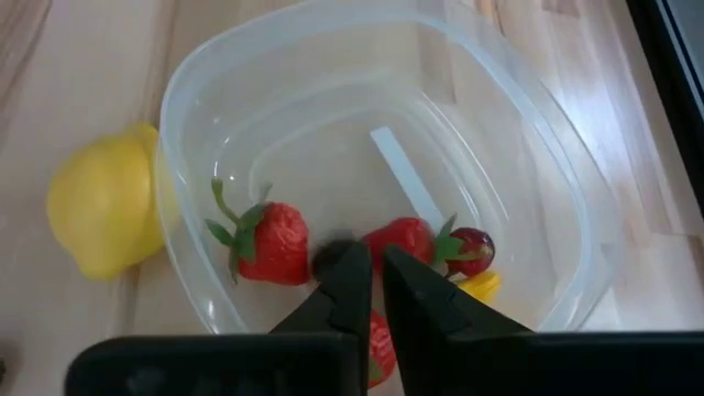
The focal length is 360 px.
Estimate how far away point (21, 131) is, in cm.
15.1
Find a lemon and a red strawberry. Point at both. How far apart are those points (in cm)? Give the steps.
Lemon: pixel (101, 204), depth: about 11.7 cm
Red strawberry: pixel (382, 353), depth: about 12.2 cm
Difference across the image: about 10.6 cm
Depth difference = 12.2 - 11.7 = 0.5 cm
Distance = sqrt(difference across the image^2 + depth difference^2) = sqrt(10.6^2 + 0.5^2) = 10.6 cm
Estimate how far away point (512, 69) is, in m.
0.242
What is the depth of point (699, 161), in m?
0.252
